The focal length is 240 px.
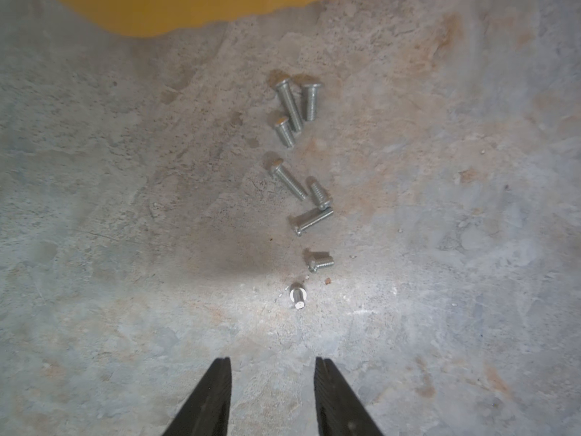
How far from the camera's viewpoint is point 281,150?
12.0 centimetres

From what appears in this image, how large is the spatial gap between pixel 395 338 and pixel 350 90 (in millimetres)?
127

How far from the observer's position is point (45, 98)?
0.112 m

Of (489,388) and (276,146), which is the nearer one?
(276,146)

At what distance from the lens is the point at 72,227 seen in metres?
0.124

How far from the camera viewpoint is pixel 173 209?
124 millimetres

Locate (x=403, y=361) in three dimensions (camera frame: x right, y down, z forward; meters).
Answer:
(0.066, 0.079, 0.145)

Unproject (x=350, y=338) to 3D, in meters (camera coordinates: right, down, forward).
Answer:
(0.034, 0.065, 0.141)

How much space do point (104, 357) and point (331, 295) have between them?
0.141 metres

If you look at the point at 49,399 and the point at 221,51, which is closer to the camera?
the point at 221,51

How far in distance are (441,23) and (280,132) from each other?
0.266ft

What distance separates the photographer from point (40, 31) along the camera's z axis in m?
0.107

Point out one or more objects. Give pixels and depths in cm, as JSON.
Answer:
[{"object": "marble desktop", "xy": [85, 226], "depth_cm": 12.4}, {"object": "yellow storage box", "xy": [161, 15], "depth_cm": 10.6}]

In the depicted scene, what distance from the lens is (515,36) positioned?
0.114m

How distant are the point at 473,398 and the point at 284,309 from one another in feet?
0.420

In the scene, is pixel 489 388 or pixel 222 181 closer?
pixel 222 181

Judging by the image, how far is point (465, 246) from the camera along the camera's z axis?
133 millimetres

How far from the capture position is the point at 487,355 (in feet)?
0.480
